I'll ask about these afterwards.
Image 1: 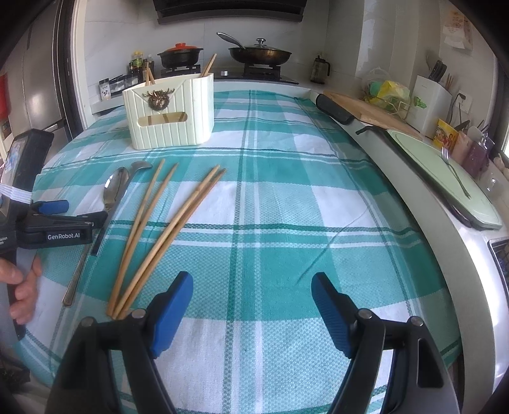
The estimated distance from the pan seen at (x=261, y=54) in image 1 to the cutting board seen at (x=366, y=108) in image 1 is 57.8 cm.
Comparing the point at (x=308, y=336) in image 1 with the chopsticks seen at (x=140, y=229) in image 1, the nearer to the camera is the point at (x=308, y=336) in image 1.
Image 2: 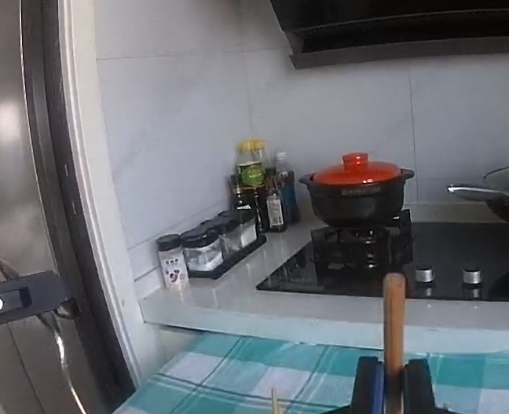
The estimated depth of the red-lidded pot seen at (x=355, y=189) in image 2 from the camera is 95.0 cm.
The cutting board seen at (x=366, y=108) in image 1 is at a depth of 40.4 cm.
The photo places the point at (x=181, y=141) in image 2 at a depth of 115.9 cm.
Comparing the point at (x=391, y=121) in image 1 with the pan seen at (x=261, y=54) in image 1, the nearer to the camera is the point at (x=391, y=121) in image 1.
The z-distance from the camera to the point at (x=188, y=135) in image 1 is 30.8 cm.
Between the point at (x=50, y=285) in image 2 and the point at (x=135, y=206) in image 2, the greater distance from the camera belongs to the point at (x=135, y=206) in image 2.
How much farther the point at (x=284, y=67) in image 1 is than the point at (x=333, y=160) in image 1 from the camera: 65.3 cm.
